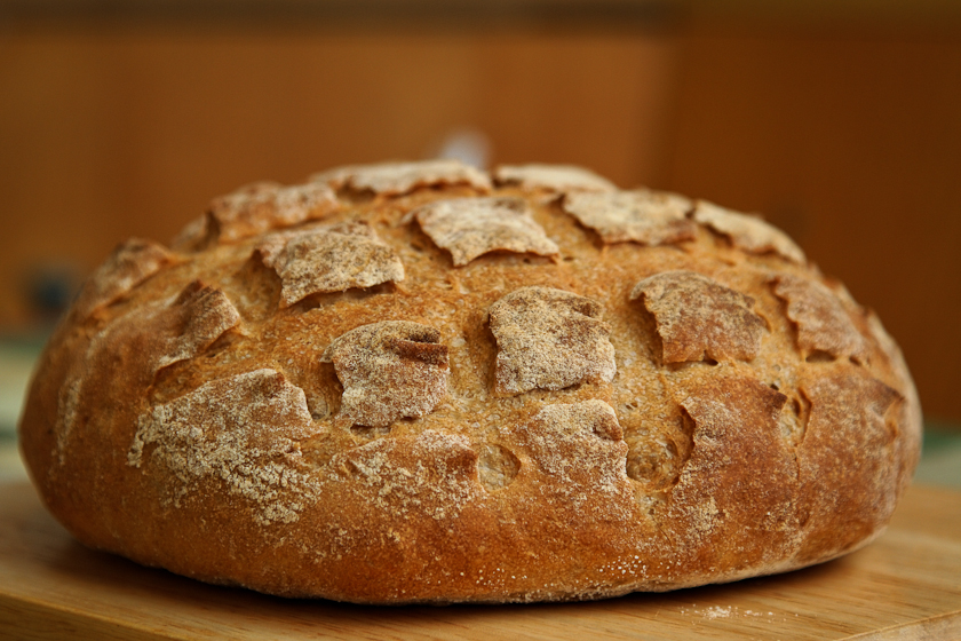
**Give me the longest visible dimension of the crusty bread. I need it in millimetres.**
250 millimeters

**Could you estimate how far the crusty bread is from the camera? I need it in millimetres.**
407 millimeters

